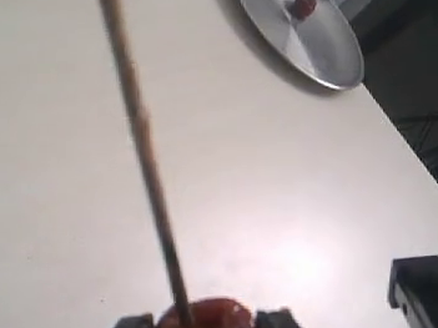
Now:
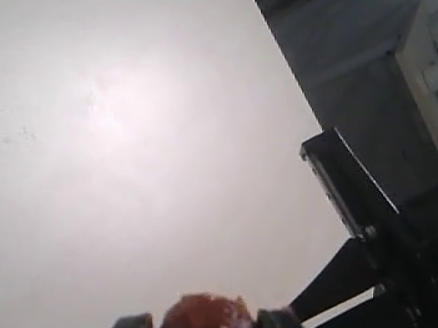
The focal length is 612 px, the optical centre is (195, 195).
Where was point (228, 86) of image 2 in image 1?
[387, 253]
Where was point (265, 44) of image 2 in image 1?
[432, 202]
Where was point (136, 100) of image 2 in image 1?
[269, 276]
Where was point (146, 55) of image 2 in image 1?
[282, 226]
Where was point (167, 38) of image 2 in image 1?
[309, 205]
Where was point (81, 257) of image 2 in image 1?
out of view
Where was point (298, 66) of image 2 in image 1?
out of view
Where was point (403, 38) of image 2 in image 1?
out of view
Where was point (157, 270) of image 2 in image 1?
out of view
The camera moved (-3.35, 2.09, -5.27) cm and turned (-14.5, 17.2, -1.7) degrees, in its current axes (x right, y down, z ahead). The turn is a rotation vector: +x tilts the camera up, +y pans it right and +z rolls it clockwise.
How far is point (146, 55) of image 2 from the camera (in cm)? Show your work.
Match in image 1: (282, 226)
Lens distortion: small
Without the rotation = (282, 226) rotated by (14.5, -17.2, 1.7) degrees = (97, 68)
Disparity in x = 97 - 146 = -49 px
Pixels from centre = 97 - 195 = -98 px
Depth = (focal length × move right - pixels from centre × move ahead) / disparity = (612 × (-3.35) - (-98) × (-5.27)) / (-49) = (-2050.2 - 516.46) / (-49) = -2566.66 / (-49) = 52.4 cm
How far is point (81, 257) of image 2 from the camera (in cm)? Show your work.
Match in image 1: out of view, so can't triangulate
Estimated depth ≈ 38.4 cm
